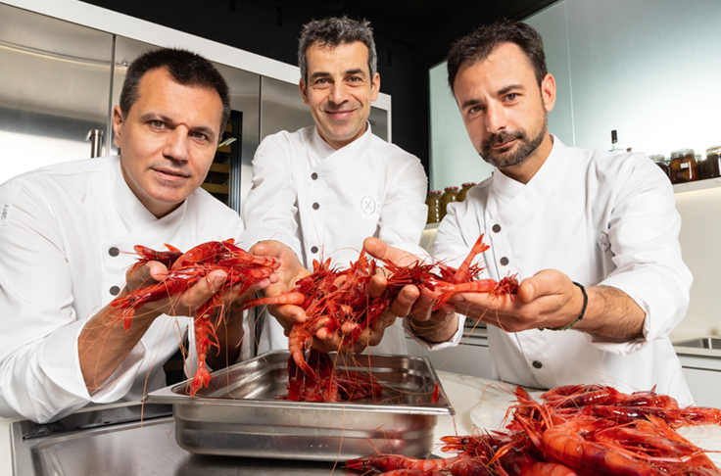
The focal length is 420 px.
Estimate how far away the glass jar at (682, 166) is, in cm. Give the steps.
Edges: (684, 149), (684, 182)
Real span ≈ 22.4 cm
Apparent span = 182 - 149 = 33 px
Depth = focal length × real span / apparent span = 420 × 22.4 / 33 = 285.1 cm
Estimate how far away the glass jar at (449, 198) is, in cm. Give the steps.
Edges: (445, 187), (443, 218)
Real span ≈ 29.5 cm
Apparent span = √((445 - 443)² + (218 - 187)²) = 31 px
Depth = focal length × real span / apparent span = 420 × 29.5 / 31 = 399.7 cm
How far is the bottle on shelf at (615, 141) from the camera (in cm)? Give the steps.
Edges: (615, 129), (615, 152)
Real span ≈ 18.3 cm
Apparent span = 152 - 129 = 23 px
Depth = focal length × real span / apparent span = 420 × 18.3 / 23 = 334.2 cm
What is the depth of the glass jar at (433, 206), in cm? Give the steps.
Edges: (434, 190), (433, 223)
Real span ≈ 32.5 cm
Apparent span = √((434 - 433)² + (223 - 190)²) = 33 px
Depth = focal length × real span / apparent span = 420 × 32.5 / 33 = 413.6 cm
